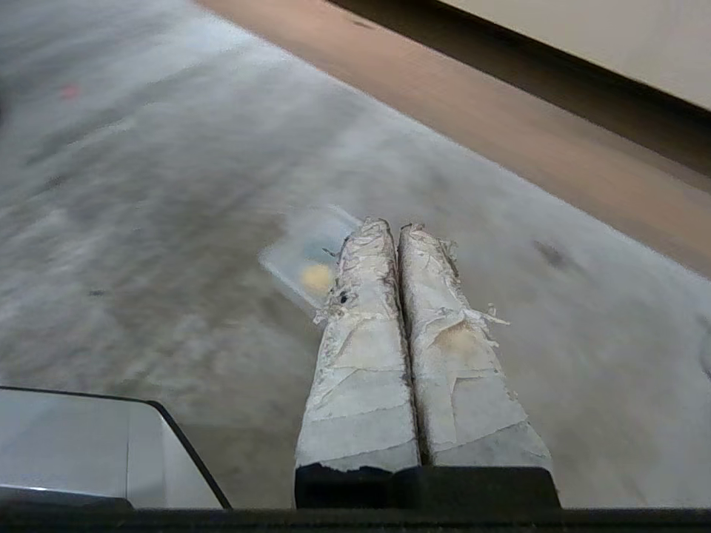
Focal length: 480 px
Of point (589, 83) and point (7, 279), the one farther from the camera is point (589, 83).
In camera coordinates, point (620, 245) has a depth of 927 mm.
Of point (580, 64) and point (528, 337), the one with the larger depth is point (580, 64).
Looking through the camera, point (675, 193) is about 1028 mm away.
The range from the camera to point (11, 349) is 763 mm.
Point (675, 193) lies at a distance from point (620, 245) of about 235 mm.
